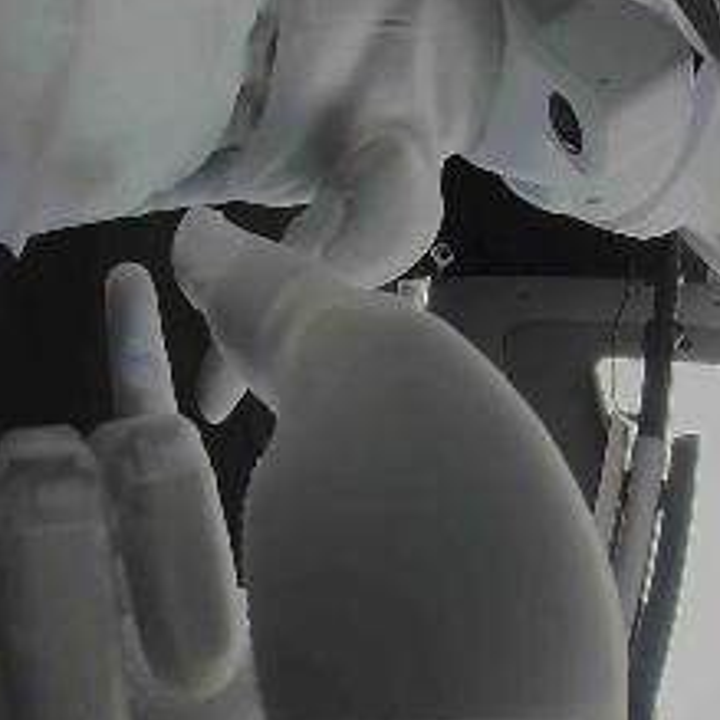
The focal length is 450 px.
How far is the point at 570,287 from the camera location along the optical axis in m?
2.909

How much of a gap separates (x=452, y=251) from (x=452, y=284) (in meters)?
0.190

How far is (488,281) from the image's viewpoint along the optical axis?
3186 millimetres

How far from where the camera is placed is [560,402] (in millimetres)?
2258

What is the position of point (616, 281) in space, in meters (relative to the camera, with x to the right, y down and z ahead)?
(1.768, -0.431, 2.834)

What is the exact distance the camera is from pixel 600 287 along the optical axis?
2826mm

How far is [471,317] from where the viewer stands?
2926 millimetres

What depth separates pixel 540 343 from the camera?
2599 mm

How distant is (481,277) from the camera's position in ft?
10.590

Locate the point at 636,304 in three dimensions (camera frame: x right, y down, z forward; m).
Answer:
(1.753, -0.287, 2.581)

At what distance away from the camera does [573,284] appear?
9.581 ft

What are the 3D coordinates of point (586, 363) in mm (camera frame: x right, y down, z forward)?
(1288, 4, 2396)

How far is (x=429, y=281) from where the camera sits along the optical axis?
334.4 centimetres
